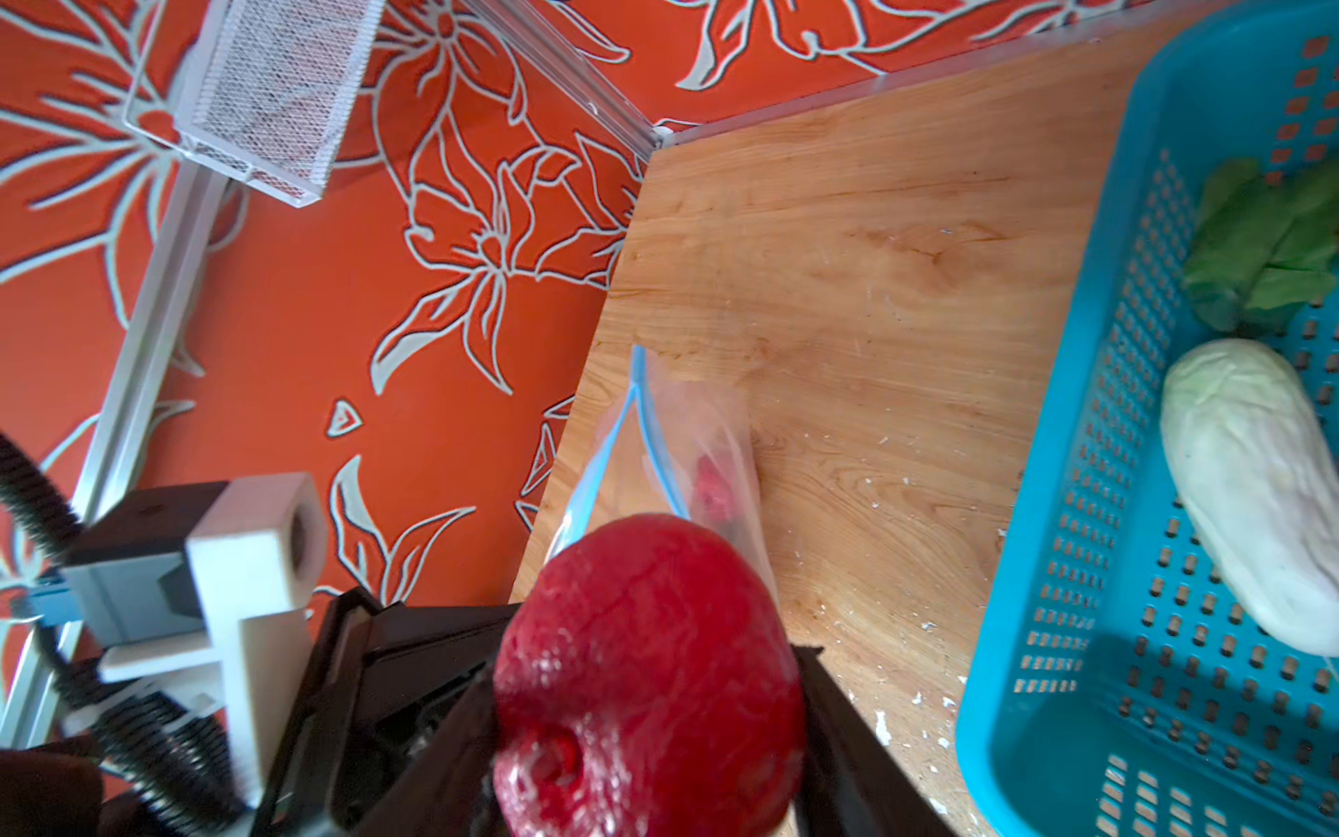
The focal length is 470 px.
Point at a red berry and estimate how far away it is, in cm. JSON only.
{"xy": [646, 667], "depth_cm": 6.9}
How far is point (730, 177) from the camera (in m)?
0.561
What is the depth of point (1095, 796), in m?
0.211
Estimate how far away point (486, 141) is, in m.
0.589
